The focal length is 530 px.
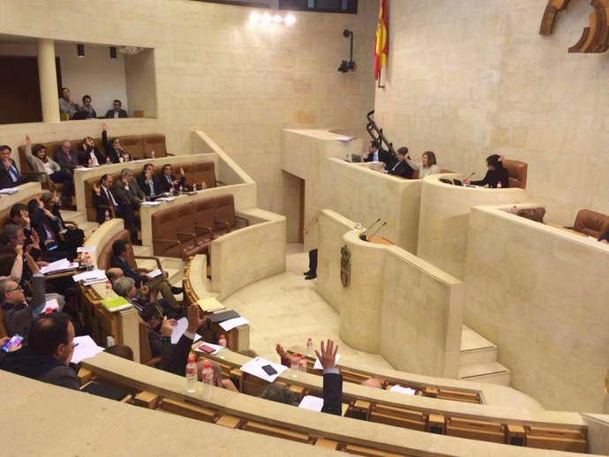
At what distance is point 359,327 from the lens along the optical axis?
720 cm

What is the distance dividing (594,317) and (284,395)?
144 inches

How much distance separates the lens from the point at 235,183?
11492 millimetres

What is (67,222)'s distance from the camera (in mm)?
7559

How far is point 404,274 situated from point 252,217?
4.51 meters

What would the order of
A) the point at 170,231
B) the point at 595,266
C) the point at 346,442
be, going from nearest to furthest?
the point at 346,442 → the point at 595,266 → the point at 170,231

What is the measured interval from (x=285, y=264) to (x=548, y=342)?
551 centimetres

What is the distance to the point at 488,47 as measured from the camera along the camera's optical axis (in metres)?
8.83

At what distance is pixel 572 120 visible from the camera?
7395mm

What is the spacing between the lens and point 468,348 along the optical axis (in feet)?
21.2

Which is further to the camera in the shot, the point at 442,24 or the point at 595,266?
the point at 442,24

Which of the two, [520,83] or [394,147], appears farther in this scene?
[394,147]

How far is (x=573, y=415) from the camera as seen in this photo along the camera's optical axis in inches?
124

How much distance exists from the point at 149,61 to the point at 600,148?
911cm

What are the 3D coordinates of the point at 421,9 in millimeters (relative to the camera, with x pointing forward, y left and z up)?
(10633, -2331, 4372)

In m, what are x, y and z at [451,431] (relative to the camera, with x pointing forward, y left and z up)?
(3.09, -0.85, -1.18)

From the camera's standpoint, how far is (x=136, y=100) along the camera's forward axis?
12.4 meters

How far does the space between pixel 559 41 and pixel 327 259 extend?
4677 millimetres

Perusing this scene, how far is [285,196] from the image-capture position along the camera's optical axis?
1416cm

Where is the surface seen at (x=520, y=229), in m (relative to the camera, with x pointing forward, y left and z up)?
(6.14, -2.48, -0.02)

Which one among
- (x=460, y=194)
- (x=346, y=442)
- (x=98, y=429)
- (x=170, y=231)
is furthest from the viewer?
(x=170, y=231)

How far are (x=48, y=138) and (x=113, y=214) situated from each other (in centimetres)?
280

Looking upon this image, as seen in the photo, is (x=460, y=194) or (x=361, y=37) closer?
(x=460, y=194)
